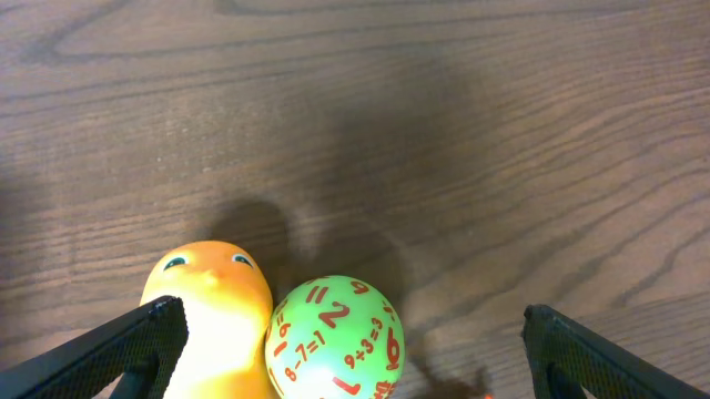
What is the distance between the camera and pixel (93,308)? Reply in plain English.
0.212 meters from the camera.

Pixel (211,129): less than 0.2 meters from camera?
no

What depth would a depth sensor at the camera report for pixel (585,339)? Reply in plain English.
Depth: 0.073 meters.

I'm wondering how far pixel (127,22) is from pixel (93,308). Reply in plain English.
Roughly 0.200 meters.

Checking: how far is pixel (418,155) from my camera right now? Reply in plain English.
About 0.233 meters.

